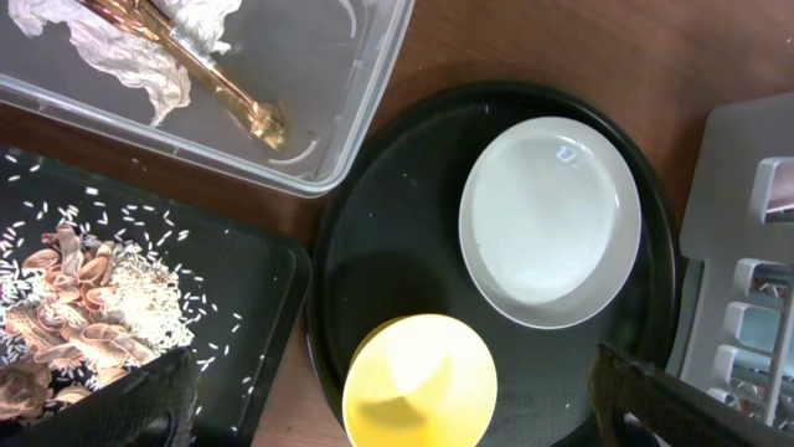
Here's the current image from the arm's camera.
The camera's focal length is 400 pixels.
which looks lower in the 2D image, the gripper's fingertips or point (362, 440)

point (362, 440)

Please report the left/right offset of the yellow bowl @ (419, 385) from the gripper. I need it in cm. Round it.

2 cm right

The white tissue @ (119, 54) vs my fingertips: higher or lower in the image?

higher

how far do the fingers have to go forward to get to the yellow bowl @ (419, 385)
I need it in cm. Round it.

approximately 18 cm

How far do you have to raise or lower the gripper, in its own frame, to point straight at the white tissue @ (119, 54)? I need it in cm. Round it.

6 cm up

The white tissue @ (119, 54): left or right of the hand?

left

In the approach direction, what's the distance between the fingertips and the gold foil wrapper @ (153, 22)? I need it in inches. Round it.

approximately 8 in

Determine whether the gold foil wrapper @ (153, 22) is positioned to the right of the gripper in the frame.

no

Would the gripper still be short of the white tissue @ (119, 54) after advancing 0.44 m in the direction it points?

no

